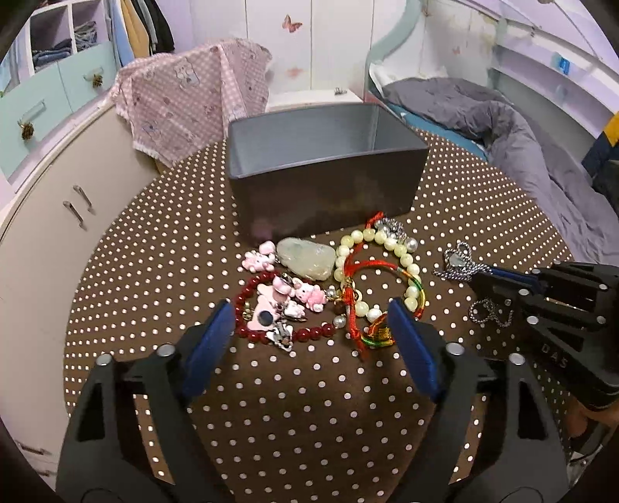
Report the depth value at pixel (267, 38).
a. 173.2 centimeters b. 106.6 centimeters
b.
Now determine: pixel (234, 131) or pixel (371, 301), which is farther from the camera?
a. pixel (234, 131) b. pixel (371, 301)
a.
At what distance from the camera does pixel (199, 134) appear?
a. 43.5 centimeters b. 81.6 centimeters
b.
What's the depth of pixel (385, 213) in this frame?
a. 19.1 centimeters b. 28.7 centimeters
a.
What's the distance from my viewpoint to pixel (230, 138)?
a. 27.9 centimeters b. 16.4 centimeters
b.
